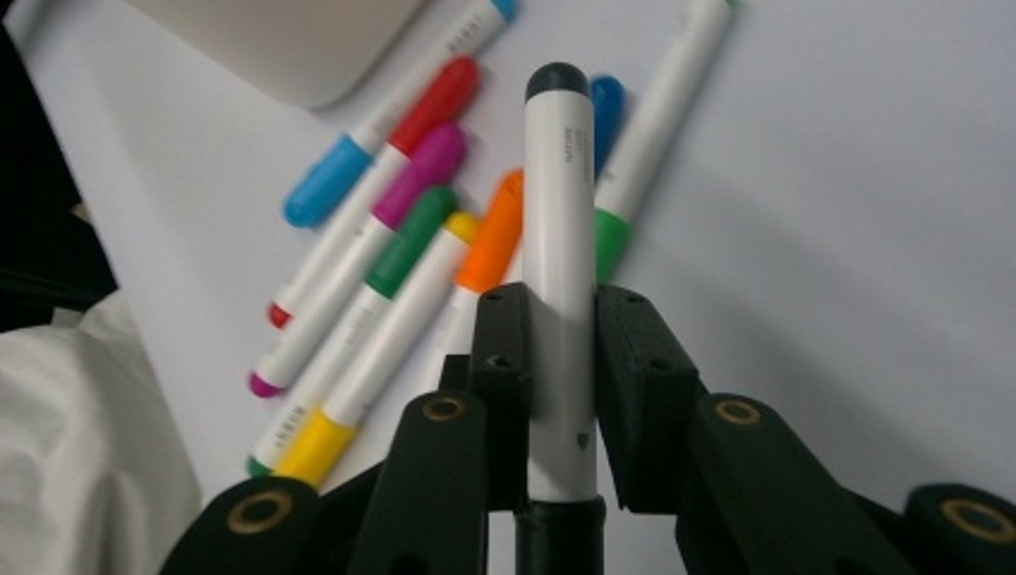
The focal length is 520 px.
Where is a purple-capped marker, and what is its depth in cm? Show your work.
Location: (434, 161)
Edge pixels: (261, 396), (459, 127)
Size in the image = √((459 − 261)² + (396 − 127)²) = 334 px
True size ≈ 13.6 cm
Depth = focal length × true size ÷ size in the image = 520 × 13.6 ÷ 334 = 21.2 cm
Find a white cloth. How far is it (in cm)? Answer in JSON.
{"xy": [99, 497], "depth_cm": 29.7}
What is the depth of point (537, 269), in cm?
9.3
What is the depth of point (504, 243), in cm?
18.2
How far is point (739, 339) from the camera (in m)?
0.153
